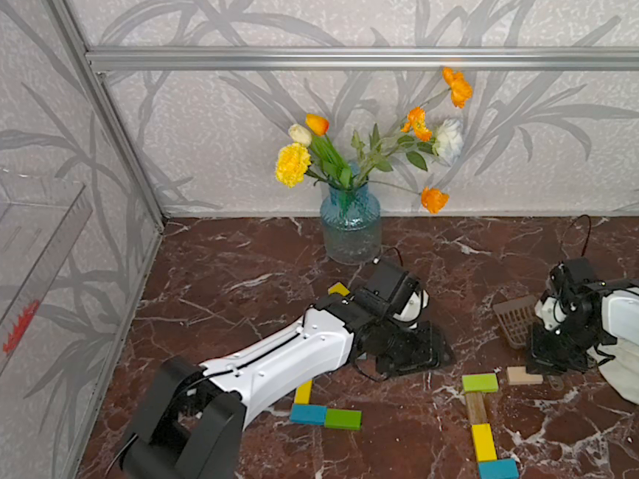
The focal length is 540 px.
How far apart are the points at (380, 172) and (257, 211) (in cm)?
40.3
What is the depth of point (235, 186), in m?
1.218
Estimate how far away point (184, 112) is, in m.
1.068
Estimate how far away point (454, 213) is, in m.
1.250
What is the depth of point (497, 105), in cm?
106.8
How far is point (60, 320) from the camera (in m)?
0.927
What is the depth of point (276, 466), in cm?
87.9
